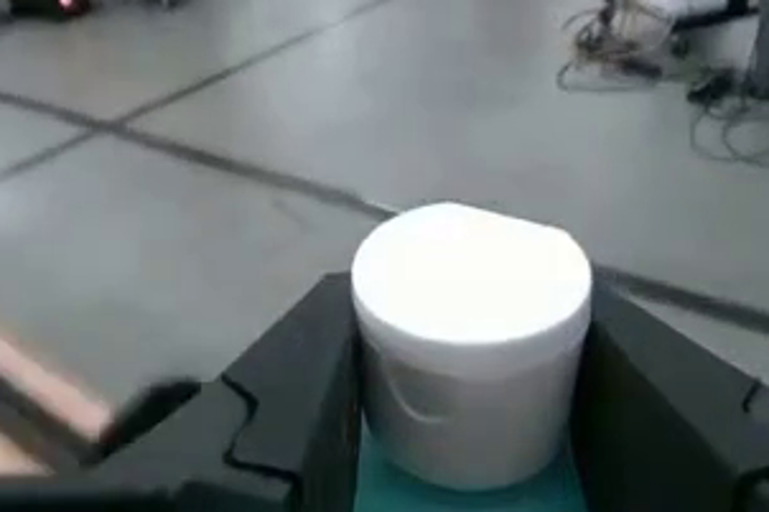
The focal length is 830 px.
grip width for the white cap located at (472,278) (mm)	26
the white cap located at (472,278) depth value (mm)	92
